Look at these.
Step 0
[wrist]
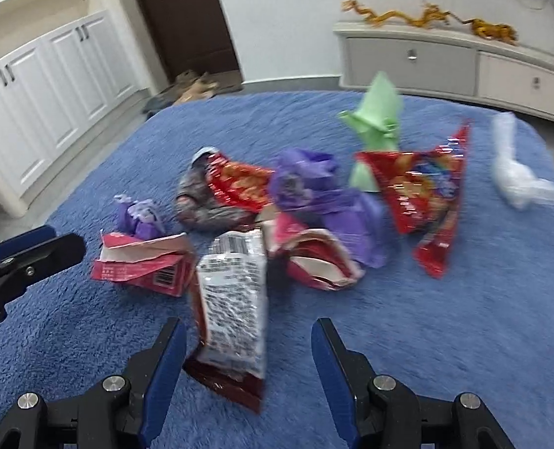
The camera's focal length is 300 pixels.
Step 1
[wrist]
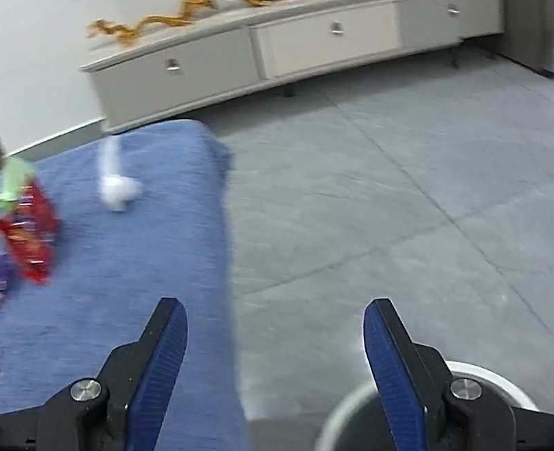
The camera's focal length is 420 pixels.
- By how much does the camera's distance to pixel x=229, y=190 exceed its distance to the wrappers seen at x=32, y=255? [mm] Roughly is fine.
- About 913 millimetres
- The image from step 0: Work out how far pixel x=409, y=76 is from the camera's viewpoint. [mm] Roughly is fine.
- About 1126 millimetres
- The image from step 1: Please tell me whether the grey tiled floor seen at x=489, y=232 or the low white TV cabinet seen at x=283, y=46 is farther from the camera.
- The low white TV cabinet
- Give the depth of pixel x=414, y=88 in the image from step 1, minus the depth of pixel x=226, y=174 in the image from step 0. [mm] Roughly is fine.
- 1363 millimetres
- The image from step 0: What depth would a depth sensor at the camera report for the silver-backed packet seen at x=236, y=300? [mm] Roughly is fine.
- About 149 millimetres
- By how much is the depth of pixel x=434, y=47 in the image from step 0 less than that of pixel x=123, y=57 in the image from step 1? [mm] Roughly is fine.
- 365 millimetres
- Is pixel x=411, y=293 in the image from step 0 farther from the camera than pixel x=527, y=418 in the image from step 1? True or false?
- True
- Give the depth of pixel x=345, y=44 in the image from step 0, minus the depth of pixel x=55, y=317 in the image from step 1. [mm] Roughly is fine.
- 790 millimetres
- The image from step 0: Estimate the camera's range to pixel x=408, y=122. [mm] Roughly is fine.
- About 294 millimetres
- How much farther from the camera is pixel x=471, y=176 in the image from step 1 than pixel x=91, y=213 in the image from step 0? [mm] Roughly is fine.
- 811 millimetres
